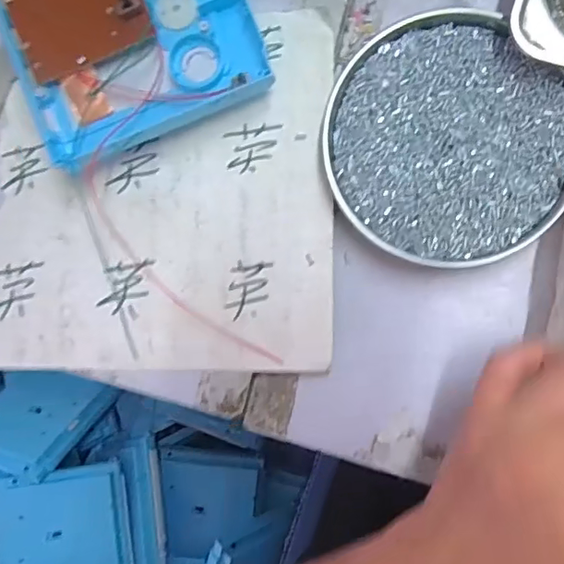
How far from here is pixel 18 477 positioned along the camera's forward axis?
2.121ft

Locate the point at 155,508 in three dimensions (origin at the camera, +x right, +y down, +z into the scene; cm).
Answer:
(-13.9, 25.8, 64.3)

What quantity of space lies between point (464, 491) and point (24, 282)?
0.942ft

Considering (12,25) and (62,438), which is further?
(62,438)

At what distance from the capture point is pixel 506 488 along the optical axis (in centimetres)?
18.7

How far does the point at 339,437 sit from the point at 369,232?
0.120 metres

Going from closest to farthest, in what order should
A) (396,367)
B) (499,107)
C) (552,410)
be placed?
1. (552,410)
2. (499,107)
3. (396,367)

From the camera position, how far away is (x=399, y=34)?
0.290 meters

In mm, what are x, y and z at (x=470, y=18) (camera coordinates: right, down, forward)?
(104, -144, 282)

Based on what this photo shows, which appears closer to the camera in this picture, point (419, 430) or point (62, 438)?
point (419, 430)

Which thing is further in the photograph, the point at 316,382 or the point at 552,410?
the point at 316,382

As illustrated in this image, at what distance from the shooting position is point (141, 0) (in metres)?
0.308

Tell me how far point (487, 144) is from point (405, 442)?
173mm

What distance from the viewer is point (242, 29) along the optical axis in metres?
0.308

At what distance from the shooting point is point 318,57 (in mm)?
312

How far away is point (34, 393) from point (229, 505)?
265 mm

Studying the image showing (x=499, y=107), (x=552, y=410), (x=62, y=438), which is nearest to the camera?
(x=552, y=410)

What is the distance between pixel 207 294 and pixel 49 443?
1.332 feet

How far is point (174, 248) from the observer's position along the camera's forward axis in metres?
0.331

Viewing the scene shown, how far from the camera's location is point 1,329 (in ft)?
1.178

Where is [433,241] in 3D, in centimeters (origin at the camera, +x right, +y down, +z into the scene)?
(8.4, -2.2, 28.6)

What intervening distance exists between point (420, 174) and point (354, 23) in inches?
4.03

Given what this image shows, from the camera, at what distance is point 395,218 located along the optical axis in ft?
0.946
